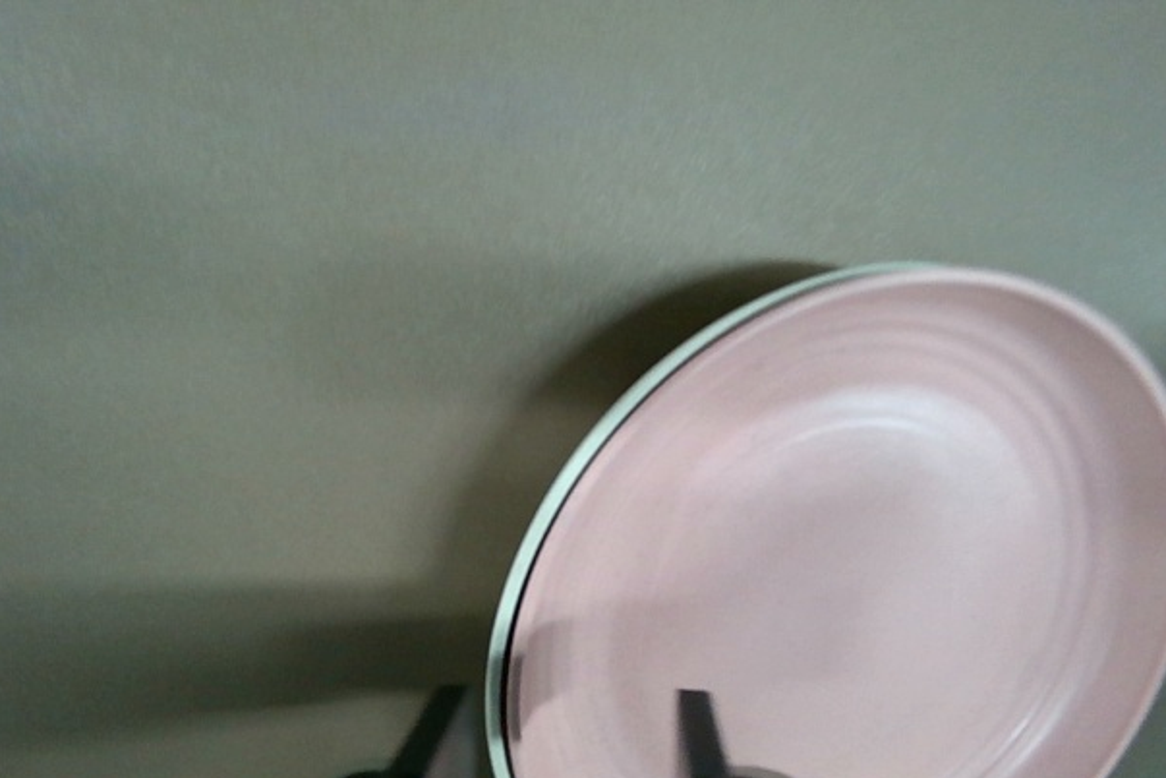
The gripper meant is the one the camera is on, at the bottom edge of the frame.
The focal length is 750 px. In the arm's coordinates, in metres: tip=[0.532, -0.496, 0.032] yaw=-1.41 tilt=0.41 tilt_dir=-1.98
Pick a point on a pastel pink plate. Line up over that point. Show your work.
Pastel pink plate: at (867, 598)
Where the gripper would land: (556, 722)
Error right in the picture ≈ 0.082 m
Error up in the picture ≈ 0.019 m
Picture right, in the arm's axes = (cos(yaw), sin(yaw)) = (cos(-1.41), sin(-1.41)) = (0.160, -0.987)
Picture up, in the arm's axes = (-sin(yaw), cos(yaw)) = (0.987, 0.160)
Move = error right × picture right + error up × picture up = 0.082 × (0.160, -0.987) + 0.019 × (0.987, 0.160) = (0.032, -0.078) m
New position = tip + move = (0.532, -0.496) + (0.032, -0.078) = (0.564, -0.574) m
Distance to move = √(0.032² + (-0.078)²) = 0.084 m
Already lined up (within 0.02 m)? 0.084 ≥ 0.02, so no
